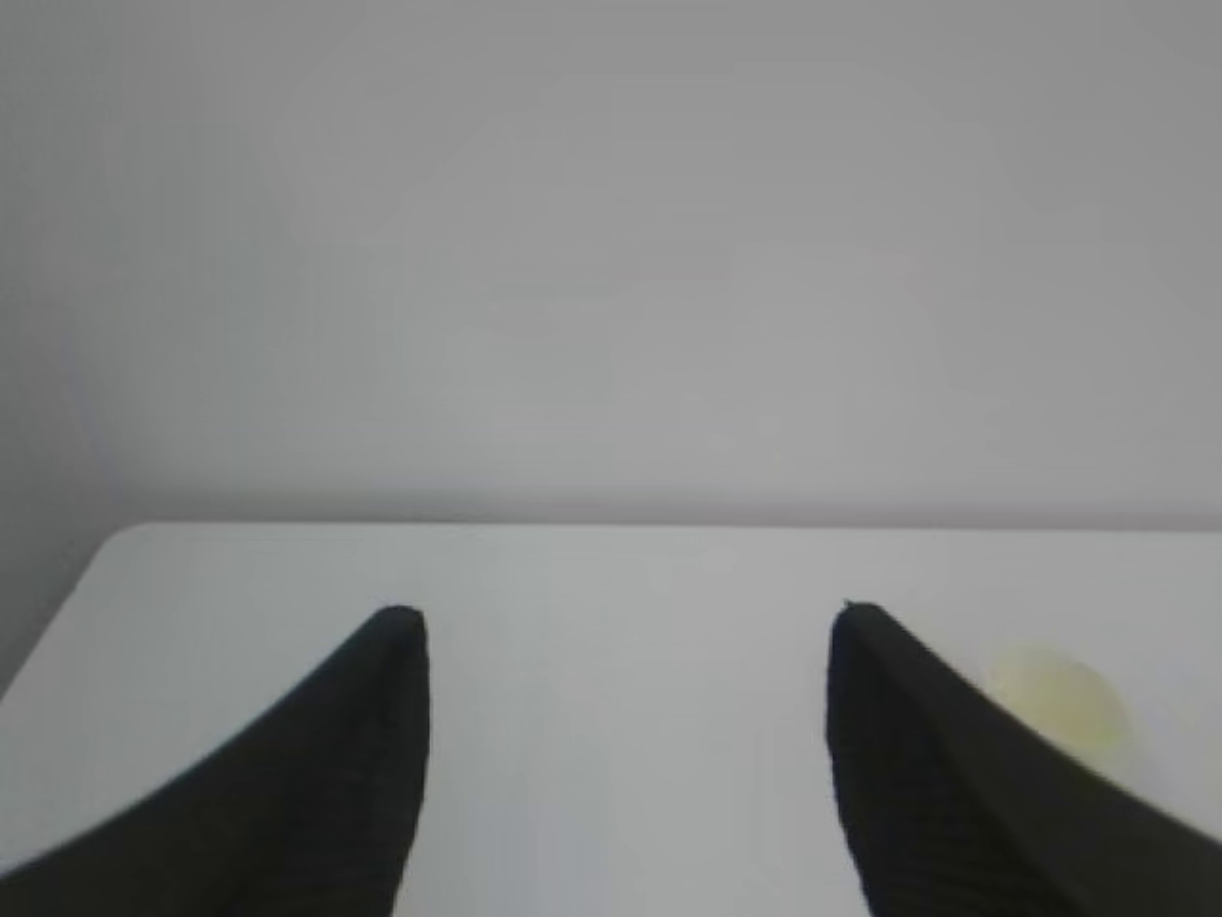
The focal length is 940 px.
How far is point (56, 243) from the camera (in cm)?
60.1
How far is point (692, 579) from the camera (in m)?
0.668
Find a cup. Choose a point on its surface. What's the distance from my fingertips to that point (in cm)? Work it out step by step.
Where the fingertips would meet: pixel (628, 674), depth ≈ 12.0 cm
Cup: pixel (1056, 696), depth ≈ 48.9 cm
Forward = object depth − fingertip depth = 48.9 − 12.0 = 36.9 cm
Right of the fingertips ≈ 22.7 cm
Down from the fingertips ≈ 10.7 cm
Straight-line distance = √(forward² + right² + down²) = √(36.9² + 22.7² + 10.7²) = 44.6 cm
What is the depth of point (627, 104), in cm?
53.4
